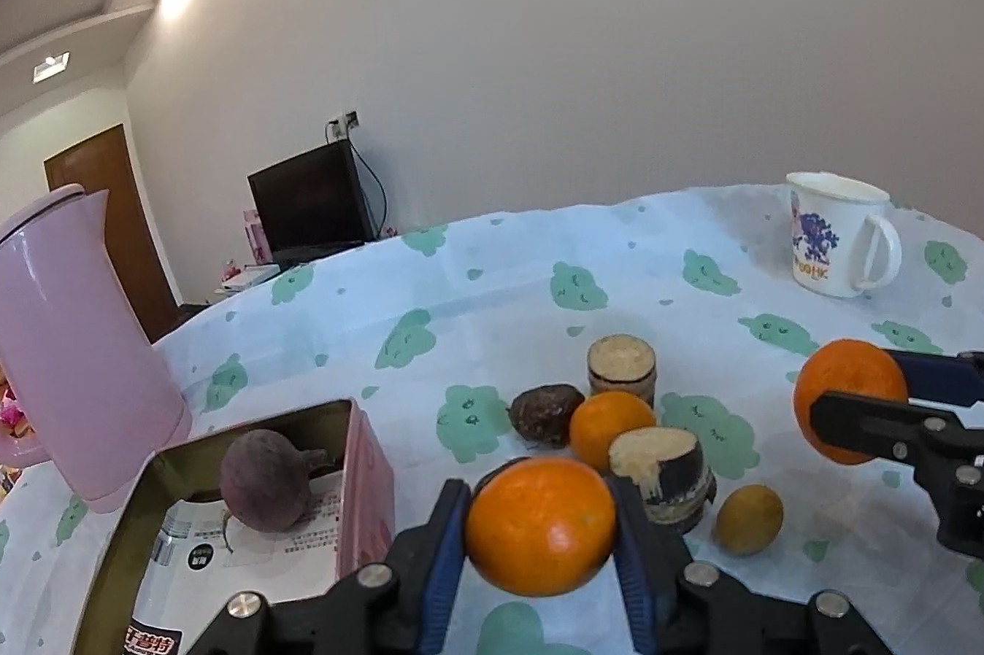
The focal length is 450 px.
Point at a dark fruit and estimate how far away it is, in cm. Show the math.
Pixel: (548, 413)
Opposite edges: (531, 443), (554, 384)
Size in pixels = √((554 − 531)² + (443 − 384)²) = 63 px
Real size ≈ 3.3 cm
Distance = focal length × real size ÷ size in pixels = 450 × 3.3 ÷ 63 = 23.6 cm
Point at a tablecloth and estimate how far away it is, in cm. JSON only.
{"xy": [698, 317], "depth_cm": 31.9}
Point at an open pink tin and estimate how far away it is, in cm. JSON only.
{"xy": [366, 485], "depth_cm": 17.3}
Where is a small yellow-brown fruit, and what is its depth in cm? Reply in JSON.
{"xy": [749, 519], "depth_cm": 14.9}
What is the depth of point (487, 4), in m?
1.047
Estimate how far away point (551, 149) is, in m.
1.288
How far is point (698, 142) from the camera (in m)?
1.101
